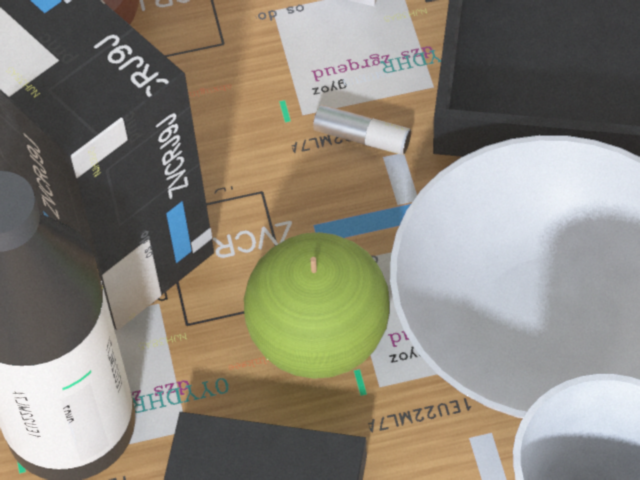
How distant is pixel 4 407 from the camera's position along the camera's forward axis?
0.85 m

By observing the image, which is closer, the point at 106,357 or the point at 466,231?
the point at 106,357

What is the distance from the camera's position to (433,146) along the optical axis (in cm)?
99.5

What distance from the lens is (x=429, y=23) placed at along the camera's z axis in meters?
1.05

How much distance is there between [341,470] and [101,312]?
5.55 inches

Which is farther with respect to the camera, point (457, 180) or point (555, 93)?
point (555, 93)

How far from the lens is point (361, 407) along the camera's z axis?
3.034 ft

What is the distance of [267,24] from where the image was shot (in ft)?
3.45

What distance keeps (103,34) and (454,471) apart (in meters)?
0.26

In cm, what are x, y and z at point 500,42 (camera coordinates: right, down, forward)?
(9.8, -10.7, 103.4)

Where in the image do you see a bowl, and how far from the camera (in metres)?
(524, 269), 0.957 metres

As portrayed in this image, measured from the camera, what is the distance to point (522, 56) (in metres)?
1.03

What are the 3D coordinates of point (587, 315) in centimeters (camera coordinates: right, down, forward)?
(13.2, 3.7, 94.2)

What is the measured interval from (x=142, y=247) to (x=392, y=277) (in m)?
0.12

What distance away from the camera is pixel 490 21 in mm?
1042

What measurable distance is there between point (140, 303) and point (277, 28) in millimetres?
189

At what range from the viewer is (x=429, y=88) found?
1.02 m

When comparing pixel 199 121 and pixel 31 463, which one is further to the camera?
pixel 199 121
